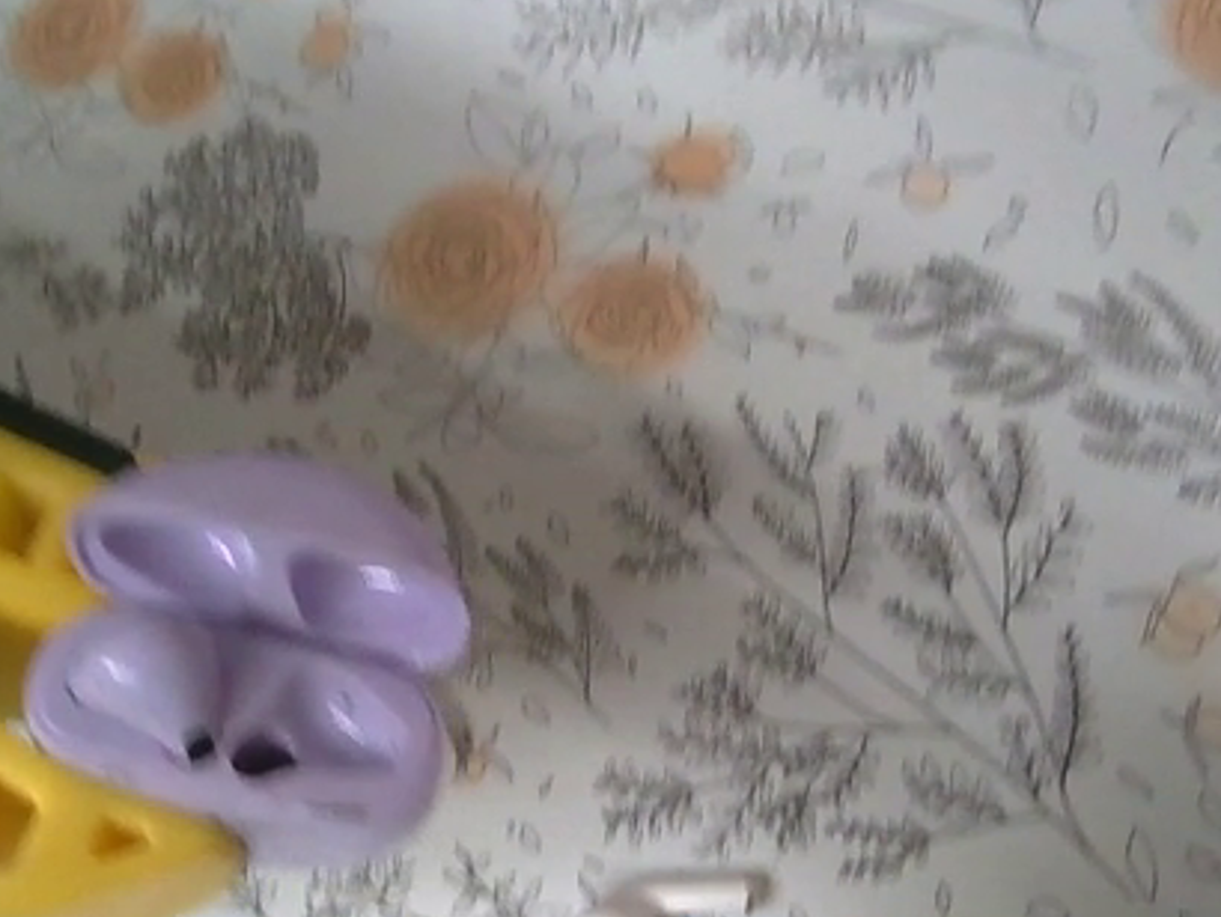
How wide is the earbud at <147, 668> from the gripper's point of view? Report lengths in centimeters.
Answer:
1.6 cm
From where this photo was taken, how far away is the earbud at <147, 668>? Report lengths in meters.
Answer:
0.126 m
